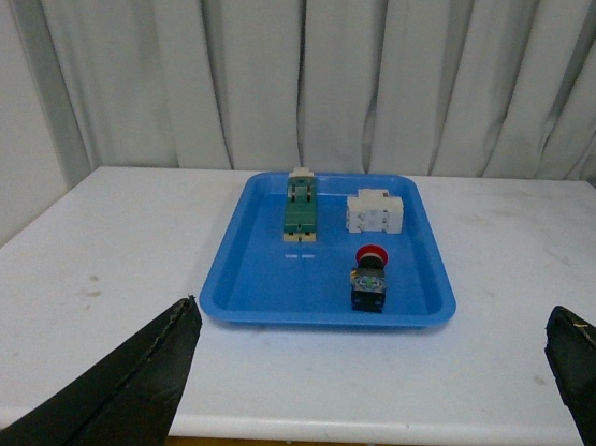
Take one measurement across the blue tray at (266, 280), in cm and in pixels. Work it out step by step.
Actual size ~ 25.6 cm
Edges: (220, 247), (438, 252)
Apparent size = sqrt((438 - 220)**2 + (252 - 247)**2) = 218 px
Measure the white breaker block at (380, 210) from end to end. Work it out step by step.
Actual size ~ 7.5 cm
Edges: (347, 210), (402, 211)
Apparent size = sqrt((402 - 347)**2 + (211 - 210)**2) = 55 px
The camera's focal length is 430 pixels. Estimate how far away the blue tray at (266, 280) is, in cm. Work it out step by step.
Distance = focal length * actual size / apparent size = 430 * 25.6 / 218 = 50.5 cm
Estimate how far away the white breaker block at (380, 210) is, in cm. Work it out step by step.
Distance = focal length * actual size / apparent size = 430 * 7.5 / 55 = 58.6 cm
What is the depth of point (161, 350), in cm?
8.1
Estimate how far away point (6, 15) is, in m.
0.561
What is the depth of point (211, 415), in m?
0.355
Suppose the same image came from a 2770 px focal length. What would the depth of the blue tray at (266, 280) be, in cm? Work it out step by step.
Distance = focal length * actual size / apparent size = 2770 * 25.6 / 218 = 325.3 cm
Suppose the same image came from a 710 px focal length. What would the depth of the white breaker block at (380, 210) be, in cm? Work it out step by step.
Distance = focal length * actual size / apparent size = 710 * 7.5 / 55 = 96.8 cm
